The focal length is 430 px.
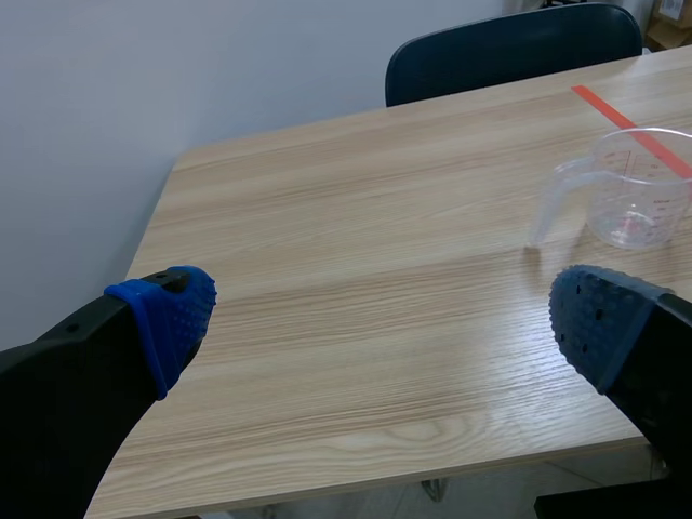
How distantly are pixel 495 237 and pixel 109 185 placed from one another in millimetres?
541

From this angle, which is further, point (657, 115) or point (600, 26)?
point (600, 26)

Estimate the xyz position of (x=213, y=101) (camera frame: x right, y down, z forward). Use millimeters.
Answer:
(-238, -293, 740)

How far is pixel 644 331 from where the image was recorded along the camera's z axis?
7.9 cm

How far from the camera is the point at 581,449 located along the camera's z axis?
0.29 meters

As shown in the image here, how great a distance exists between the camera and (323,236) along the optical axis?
0.50 m

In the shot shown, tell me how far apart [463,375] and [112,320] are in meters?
0.30

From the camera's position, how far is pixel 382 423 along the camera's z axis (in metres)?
0.32

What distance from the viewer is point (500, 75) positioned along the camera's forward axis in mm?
732

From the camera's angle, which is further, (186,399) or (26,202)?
(26,202)

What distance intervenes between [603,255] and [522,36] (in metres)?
0.50

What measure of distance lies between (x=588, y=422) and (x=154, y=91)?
0.70 m

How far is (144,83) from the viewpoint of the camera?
0.63 metres

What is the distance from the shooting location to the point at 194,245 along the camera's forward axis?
527 mm

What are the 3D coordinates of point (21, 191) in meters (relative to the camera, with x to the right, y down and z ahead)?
(-0.408, -0.094, 0.523)

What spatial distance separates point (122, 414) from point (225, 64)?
0.79 meters

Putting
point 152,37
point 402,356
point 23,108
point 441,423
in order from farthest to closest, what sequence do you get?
point 152,37 > point 23,108 > point 402,356 > point 441,423

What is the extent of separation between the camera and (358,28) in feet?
3.44

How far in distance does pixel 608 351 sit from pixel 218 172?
63.9 centimetres

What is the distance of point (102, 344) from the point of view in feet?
0.25

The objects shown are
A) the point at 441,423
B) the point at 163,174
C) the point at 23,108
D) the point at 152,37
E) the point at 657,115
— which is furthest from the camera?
the point at 163,174

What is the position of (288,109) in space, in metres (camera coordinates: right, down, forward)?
(-0.131, -0.339, 0.907)

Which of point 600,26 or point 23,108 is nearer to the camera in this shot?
point 23,108
